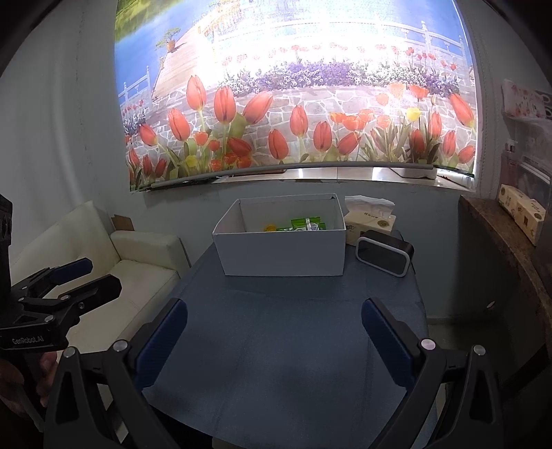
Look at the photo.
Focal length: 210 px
**Question:** Please report the distance between the lens and the surface at <241, 385>. I need it in mm. Leave out the unit.
**Answer:** 273

**Question:** Distance of the surface at <190, 150> from camera < 500 mm? Reply YES or NO.
**Answer:** NO

**Question:** Measure the surface at <190, 150> to the surface at <250, 318>, straight line. I need it in mm. Leave out the unit.
**Answer:** 625

**Question:** i need the depth for the surface at <101, 206>
I need it in mm. Leave out the unit.
**Answer:** 1122

